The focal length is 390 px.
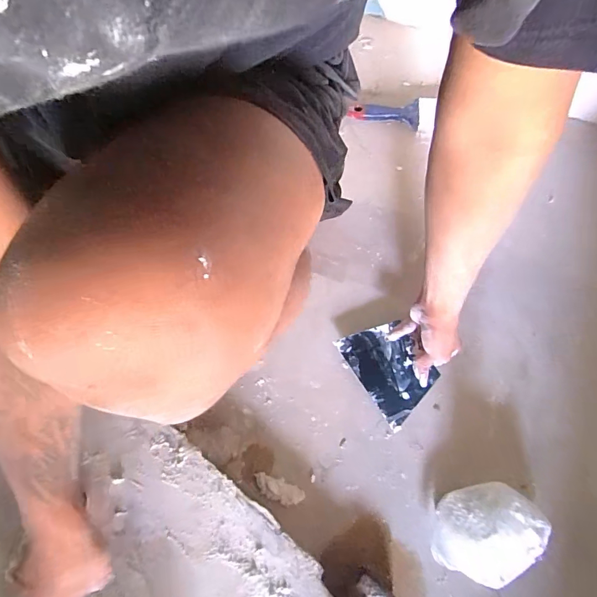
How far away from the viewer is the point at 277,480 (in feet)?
1.648

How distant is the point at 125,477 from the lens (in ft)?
1.540

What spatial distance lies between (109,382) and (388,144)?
619mm

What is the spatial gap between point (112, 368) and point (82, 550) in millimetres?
275

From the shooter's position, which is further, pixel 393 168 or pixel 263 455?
pixel 393 168

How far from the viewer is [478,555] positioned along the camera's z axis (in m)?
0.457

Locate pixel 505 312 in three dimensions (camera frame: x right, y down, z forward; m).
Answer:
(0.312, 0.020, 0.585)

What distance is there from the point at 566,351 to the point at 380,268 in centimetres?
29.0

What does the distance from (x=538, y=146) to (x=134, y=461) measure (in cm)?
51.8

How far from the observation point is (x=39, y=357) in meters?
0.148

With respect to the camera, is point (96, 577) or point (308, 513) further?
point (308, 513)

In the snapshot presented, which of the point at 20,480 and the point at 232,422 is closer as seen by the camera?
the point at 20,480

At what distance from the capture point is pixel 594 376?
0.550 m

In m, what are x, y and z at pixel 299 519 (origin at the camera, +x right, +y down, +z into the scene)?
(0.002, 0.276, 0.484)

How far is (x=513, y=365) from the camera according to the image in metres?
0.568

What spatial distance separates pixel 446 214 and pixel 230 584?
0.455 meters

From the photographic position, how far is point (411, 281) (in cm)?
56.7

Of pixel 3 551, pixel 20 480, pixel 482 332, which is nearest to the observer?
pixel 20 480

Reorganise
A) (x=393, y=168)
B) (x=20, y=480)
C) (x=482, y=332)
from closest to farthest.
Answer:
(x=20, y=480) → (x=482, y=332) → (x=393, y=168)

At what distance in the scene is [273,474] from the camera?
50.7 centimetres

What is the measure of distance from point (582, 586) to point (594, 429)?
198mm

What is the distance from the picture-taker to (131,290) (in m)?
0.144

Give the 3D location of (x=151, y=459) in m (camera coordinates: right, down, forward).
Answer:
(-0.181, 0.198, 0.478)
